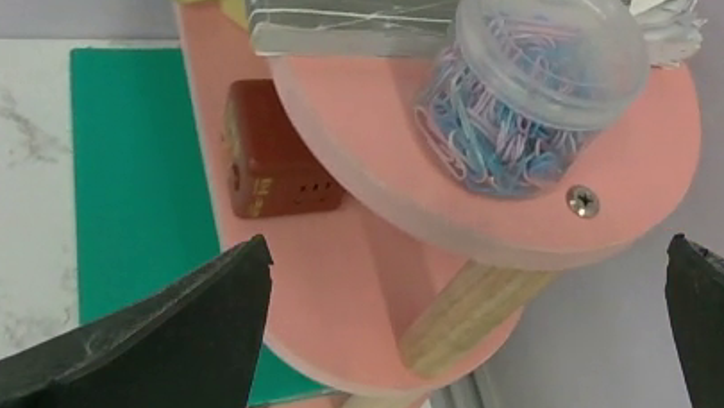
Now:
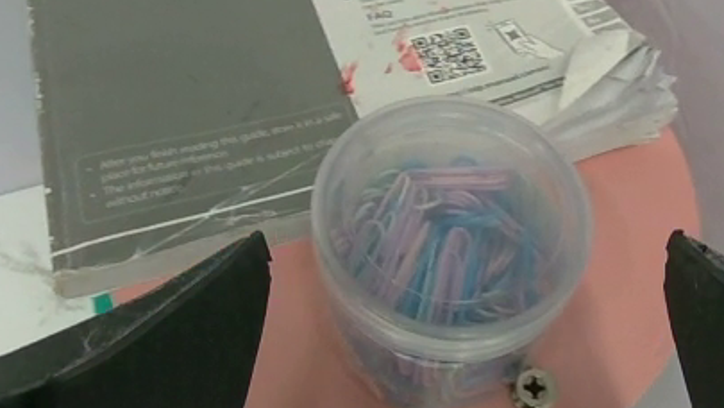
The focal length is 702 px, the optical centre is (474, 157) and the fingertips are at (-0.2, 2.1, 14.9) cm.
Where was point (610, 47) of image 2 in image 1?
out of view
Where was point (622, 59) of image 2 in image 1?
out of view
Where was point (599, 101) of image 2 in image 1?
[653, 19]
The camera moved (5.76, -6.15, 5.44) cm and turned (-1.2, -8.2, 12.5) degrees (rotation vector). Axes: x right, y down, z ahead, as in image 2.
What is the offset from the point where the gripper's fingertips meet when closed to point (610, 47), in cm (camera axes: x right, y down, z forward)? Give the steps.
Match in image 1: out of view, so can't triangulate
Depth by eye ~ 22.0 cm
Right of the camera = (x - centre x) * depth / focal length = (610 - 474) * 22.0 / 702 = 4.3 cm
Down from the camera = (y - centre y) * depth / focal length = (47 - 157) * 22.0 / 702 = -3.4 cm
From the fingertips = (right, down, depth) - fingertips = (4.3, -3.4, 22.0) - (-0.2, 2.1, 14.9) = (4.5, -5.5, 7.1) cm
If I closed now, would that point be between the fingertips? no
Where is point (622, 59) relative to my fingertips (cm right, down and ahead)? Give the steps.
Match in image 1: out of view, so can't triangulate
Depth by eye ~ 21.5 cm
Right of the camera = (x - centre x) * depth / focal length = (622 - 474) * 21.5 / 702 = 4.5 cm
Down from the camera = (y - centre y) * depth / focal length = (59 - 157) * 21.5 / 702 = -3.0 cm
From the fingertips = (right, down, depth) - fingertips = (4.5, -3.0, 21.5) - (-0.2, 2.1, 14.9) = (4.7, -5.1, 6.6) cm
If I closed now, would that point be between the fingertips? no
